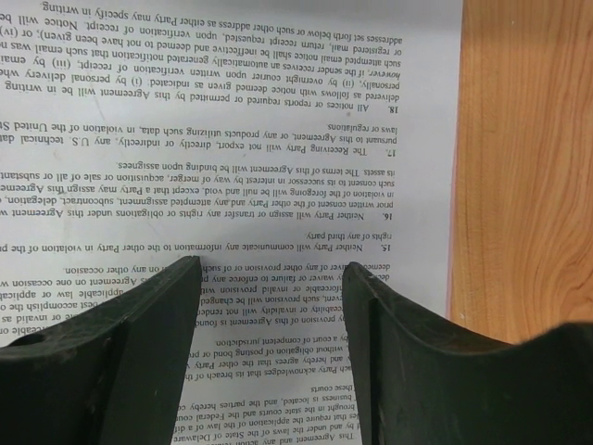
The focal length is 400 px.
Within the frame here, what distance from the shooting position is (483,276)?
6.97 inches

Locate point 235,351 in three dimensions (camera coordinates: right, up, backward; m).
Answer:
(-0.024, -0.051, -0.157)

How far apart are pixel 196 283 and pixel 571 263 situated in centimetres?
16.9

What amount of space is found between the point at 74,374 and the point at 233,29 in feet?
0.417

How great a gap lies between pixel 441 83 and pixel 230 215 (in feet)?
0.334

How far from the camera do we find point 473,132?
0.170 m

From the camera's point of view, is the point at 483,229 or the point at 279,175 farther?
the point at 483,229

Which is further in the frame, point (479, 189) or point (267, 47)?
point (479, 189)

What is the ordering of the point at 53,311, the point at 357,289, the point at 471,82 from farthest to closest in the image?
1. the point at 471,82
2. the point at 53,311
3. the point at 357,289

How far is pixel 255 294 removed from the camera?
0.156 meters

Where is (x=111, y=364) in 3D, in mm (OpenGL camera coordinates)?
(-36, -27, -75)

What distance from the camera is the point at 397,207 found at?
0.542 ft

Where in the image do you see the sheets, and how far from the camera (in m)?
(271, 273), 0.157 m

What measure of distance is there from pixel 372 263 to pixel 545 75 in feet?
0.368

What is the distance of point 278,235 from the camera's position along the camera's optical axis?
6.14 inches

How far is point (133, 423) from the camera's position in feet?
0.283

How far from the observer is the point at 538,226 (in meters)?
0.181

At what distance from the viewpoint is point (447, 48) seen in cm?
16.3
